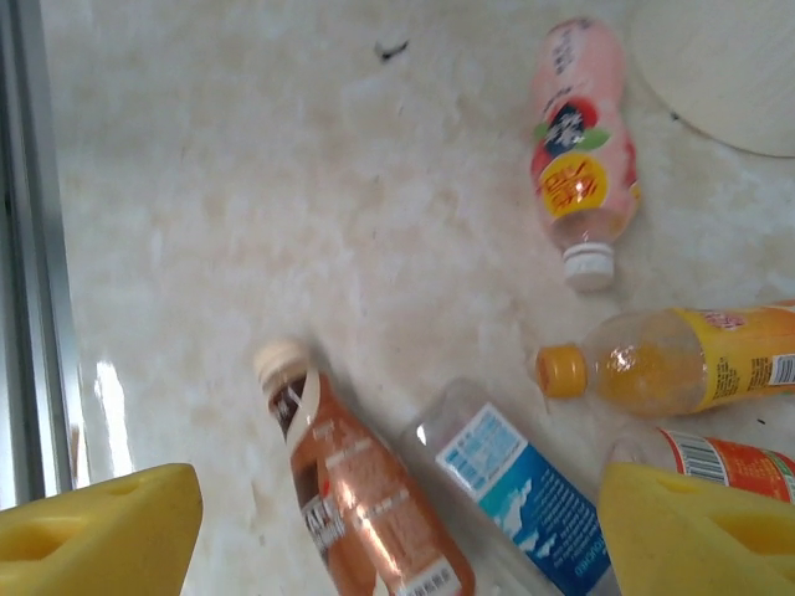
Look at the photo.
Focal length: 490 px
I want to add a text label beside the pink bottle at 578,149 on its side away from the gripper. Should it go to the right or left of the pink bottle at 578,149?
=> Right
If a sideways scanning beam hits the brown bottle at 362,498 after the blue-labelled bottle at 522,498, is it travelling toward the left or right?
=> Left
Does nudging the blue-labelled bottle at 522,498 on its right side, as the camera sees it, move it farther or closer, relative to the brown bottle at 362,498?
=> Closer
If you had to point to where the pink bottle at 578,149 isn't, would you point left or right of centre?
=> Left
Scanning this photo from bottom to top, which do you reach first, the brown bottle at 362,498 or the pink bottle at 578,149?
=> The brown bottle
